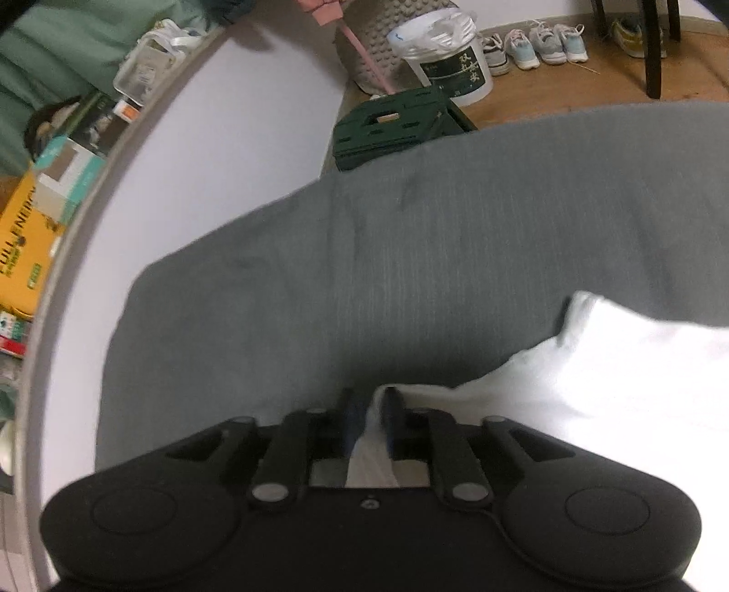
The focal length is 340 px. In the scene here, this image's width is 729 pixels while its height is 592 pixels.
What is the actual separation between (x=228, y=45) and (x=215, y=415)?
0.919m

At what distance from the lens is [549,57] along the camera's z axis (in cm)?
75.0

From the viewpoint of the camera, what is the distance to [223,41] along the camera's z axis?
0.604 meters

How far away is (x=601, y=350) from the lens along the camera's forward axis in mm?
109

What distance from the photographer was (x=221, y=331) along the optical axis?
25.4cm

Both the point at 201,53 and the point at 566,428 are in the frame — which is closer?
the point at 566,428

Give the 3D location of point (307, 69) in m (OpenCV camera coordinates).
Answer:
(-0.214, -0.827, 0.904)

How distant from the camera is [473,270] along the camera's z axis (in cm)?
15.8

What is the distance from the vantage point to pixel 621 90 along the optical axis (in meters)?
0.599

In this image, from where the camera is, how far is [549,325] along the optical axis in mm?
130

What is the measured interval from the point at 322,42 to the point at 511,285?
1.226 meters

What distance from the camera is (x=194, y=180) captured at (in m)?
0.583

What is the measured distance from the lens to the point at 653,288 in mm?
108

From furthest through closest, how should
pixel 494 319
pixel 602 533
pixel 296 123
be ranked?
pixel 296 123 → pixel 494 319 → pixel 602 533

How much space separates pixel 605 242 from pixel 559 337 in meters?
0.053

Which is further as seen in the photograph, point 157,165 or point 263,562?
point 157,165

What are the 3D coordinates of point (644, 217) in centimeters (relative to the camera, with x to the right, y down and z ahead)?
(12.8, -4.7, 11.7)

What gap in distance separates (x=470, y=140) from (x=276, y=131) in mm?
790

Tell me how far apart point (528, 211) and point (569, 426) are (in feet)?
0.352

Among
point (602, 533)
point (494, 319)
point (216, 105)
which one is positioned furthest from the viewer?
point (216, 105)

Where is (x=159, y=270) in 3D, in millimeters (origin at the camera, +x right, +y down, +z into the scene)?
(-285, -63, 391)

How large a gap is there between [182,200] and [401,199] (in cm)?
55.0
